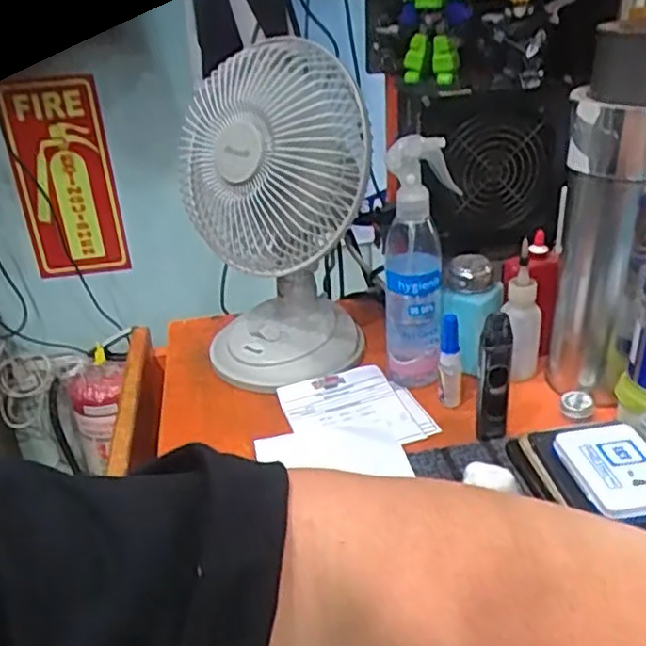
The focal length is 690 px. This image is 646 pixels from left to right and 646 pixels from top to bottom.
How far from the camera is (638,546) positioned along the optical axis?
245 mm

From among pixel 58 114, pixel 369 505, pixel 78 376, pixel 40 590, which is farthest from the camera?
pixel 78 376

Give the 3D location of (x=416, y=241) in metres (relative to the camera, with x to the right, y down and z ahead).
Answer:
(0.081, -0.070, 0.593)

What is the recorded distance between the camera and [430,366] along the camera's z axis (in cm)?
62.4

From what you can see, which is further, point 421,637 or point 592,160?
point 592,160

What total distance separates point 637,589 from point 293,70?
18.20 inches

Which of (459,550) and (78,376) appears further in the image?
(78,376)

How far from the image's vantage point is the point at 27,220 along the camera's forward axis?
1.249 metres

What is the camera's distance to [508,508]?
0.255 metres

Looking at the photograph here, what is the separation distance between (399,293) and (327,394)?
0.376ft

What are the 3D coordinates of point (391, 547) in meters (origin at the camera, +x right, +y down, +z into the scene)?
(0.024, 0.079, 0.241)

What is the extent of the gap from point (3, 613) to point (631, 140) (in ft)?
1.618

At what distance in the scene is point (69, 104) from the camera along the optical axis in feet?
3.949

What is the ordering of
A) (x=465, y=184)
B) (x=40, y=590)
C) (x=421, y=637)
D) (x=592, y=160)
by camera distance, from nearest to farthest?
(x=40, y=590) < (x=421, y=637) < (x=592, y=160) < (x=465, y=184)

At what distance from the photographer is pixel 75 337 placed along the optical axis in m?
1.346

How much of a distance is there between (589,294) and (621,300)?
25 millimetres

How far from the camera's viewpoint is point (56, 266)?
1.313m

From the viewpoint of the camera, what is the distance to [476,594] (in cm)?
22.7

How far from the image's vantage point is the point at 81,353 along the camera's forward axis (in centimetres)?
134.3

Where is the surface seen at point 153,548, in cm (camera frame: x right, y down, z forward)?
(-5.4, 7.3, 22.2)

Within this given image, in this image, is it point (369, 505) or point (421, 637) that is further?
point (369, 505)

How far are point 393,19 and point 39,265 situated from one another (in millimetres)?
924

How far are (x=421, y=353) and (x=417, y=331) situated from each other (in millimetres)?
22
